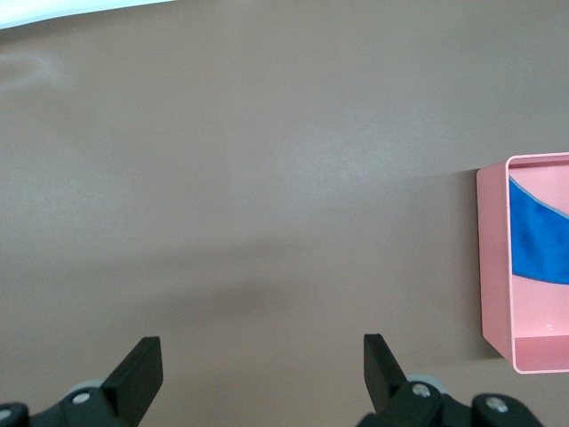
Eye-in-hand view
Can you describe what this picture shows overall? A plain, slightly shiny grey-brown surface fills most of the view. A pink container with a piece of blue material inside is partly visible at the right edge. Two black gripper fingers reach in from the bottom, and a pale strip shows in the top left corner.
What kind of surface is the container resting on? A smooth, plain grey-brown surface
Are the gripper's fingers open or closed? The gripper is open, with a wide gap between its two fingers.
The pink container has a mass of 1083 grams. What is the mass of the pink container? The pink container has a mass of 1083 grams.
Q: distance between the cloth at (x=539, y=240) and the pink bin at (x=495, y=267)? Give it in cm. No need to be exact. Number only. 11
What's the distance to the spot at (x=402, y=239) from the camera position? Give it in cm. No need to be exact. Number only. 60
Can you tell how far the spot at (x=210, y=199) is from the camera? Give it in cm. No need to be exact. Number only. 61
The spot at (x=522, y=291) is how far from the camera? Give it in cm. No need to be exact. Number only. 59
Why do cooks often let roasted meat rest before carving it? Resting helps the meat hold on to more of its juices when it is cut.
